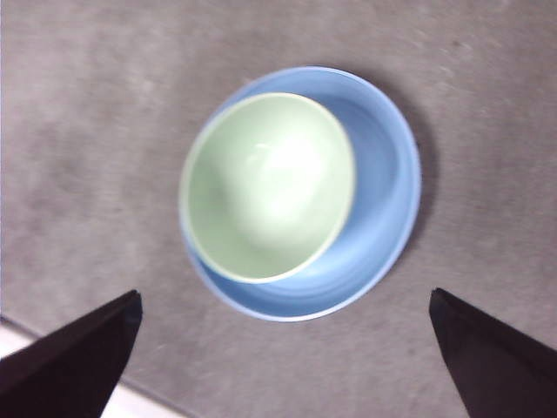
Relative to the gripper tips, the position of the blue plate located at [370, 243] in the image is higher.
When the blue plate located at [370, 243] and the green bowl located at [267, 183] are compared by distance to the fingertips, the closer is the blue plate.
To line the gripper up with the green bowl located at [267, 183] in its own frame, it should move 1.6 cm to the left and 3.0 cm down.
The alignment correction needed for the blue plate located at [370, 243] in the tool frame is 6.3 cm to the right and 5.8 cm down.
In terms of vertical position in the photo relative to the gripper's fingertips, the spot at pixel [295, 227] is further up.
